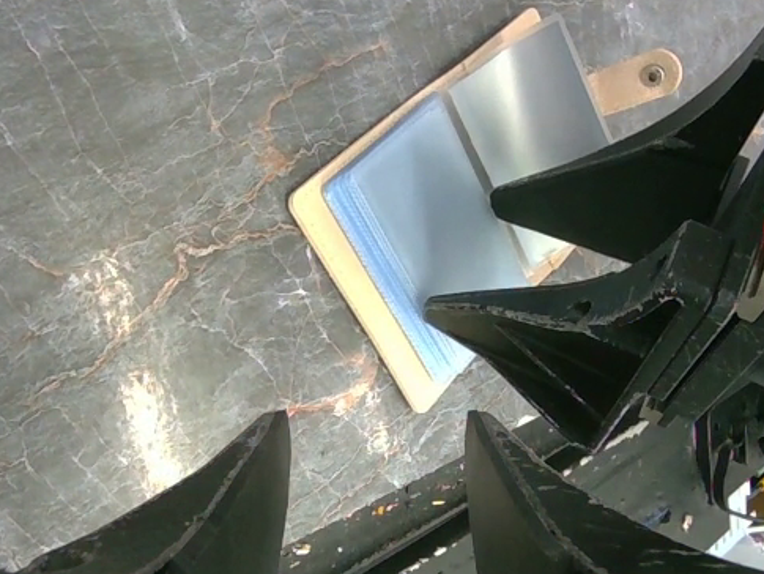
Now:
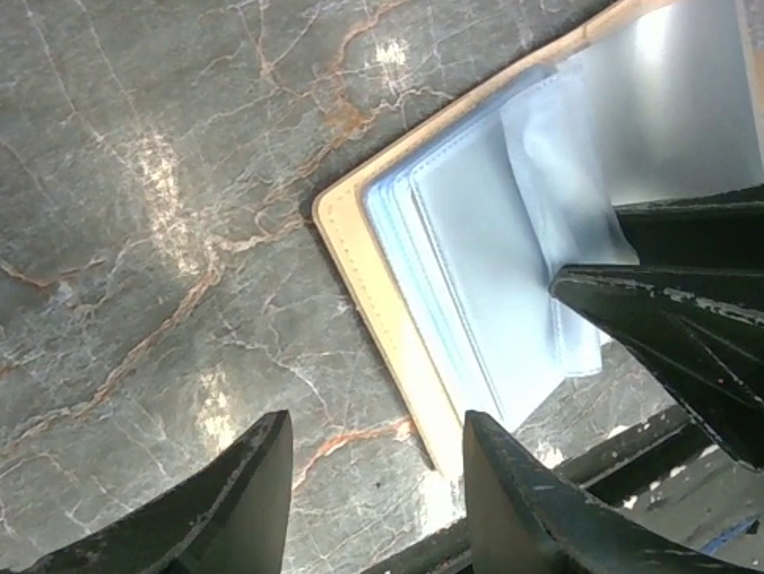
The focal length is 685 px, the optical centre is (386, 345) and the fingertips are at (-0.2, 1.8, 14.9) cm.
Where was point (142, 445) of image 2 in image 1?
[131, 405]
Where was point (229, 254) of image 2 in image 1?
[193, 258]
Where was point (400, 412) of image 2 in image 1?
[337, 390]
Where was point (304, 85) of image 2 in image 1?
[243, 137]
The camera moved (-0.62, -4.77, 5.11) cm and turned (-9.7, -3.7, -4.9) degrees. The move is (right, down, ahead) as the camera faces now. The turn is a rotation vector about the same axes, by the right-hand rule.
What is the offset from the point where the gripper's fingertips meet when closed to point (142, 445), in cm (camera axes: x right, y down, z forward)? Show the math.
Same point in image 1: (131, 405)
Lens distortion: small
With the camera's turn undone = (131, 405) rotated by (9.7, 3.7, 4.9) degrees = (181, 269)
Parallax in y = 269 - 445 = -176 px
Pixels from centre = 269 - 345 = -76 px
Depth = (focal length * move down - pixels from centre * move ahead) / parallax = (685 * (-4.77) - (-76) * 5.11) / (-176) = (-3267.45 - (-388.36)) / (-176) = -2879.09 / (-176) = 16.4 cm
Right of the camera = (x - centre x) * depth / focal length = (142 - 386) * 16.4 / 685 = -5.8 cm
Down from the camera = (y - centre y) * depth / focal length = (445 - 345) * 16.4 / 685 = 2.4 cm
Offset = (right, down, depth) - fingertips = (-5.8, 2.4, 16.4) - (-0.2, 1.8, 14.9) = (-5.6, 0.6, 1.5) cm
Between the fingers? no
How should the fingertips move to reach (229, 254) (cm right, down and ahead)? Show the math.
Same point in image 1: (193, 258)
Lens distortion: small
With the camera's turn undone = (193, 258) rotated by (9.7, 3.7, 4.9) degrees = (247, 124)
Parallax in y = 124 - 254 = -130 px
Pixels from centre = 124 - 345 = -221 px
Depth = (focal length * move down - pixels from centre * move ahead) / parallax = (685 * (-4.77) - (-221) * 5.11) / (-130) = (-3267.45 - (-1129.31)) / (-130) = -2138.14 / (-130) = 16.4 cm
Right of the camera = (x - centre x) * depth / focal length = (229 - 386) * 16.4 / 685 = -3.8 cm
Down from the camera = (y - centre y) * depth / focal length = (254 - 345) * 16.4 / 685 = -2.2 cm
Offset = (right, down, depth) - fingertips = (-3.8, -2.2, 16.4) - (-0.2, 1.8, 14.9) = (-3.6, -4.0, 1.5) cm
Between the fingers? no
